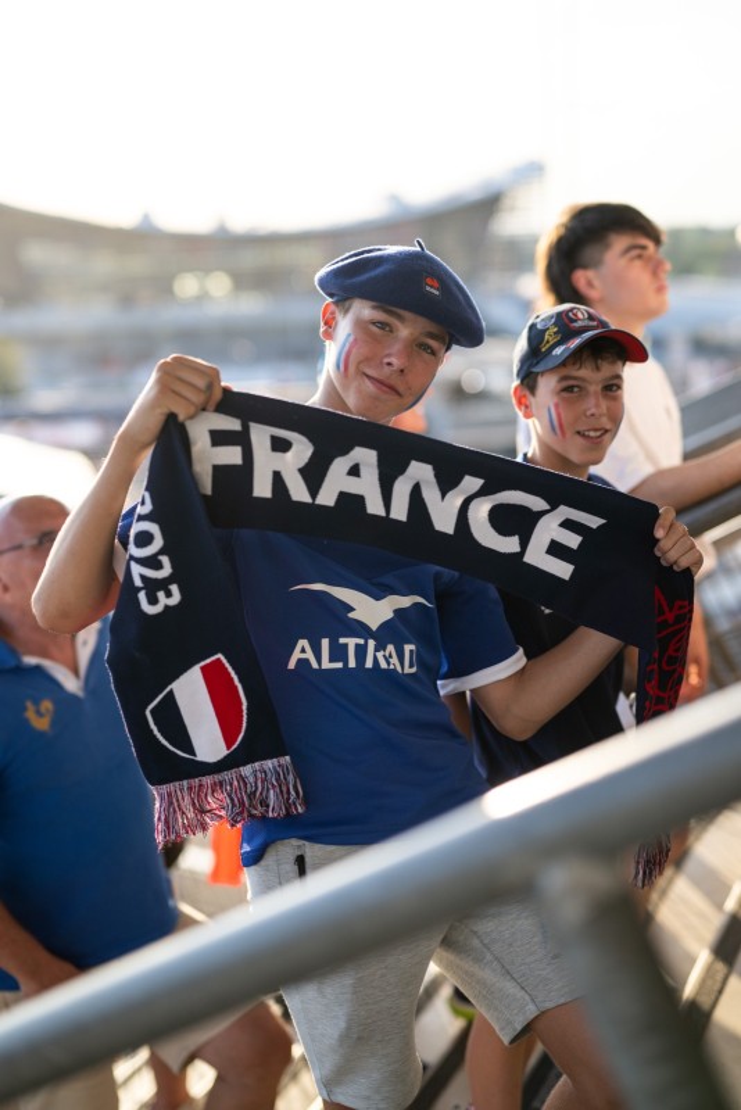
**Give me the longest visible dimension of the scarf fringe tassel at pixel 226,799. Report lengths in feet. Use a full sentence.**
The physical length of the scarf fringe tassel at pixel 226,799 comes to roughly 0.6 ft.

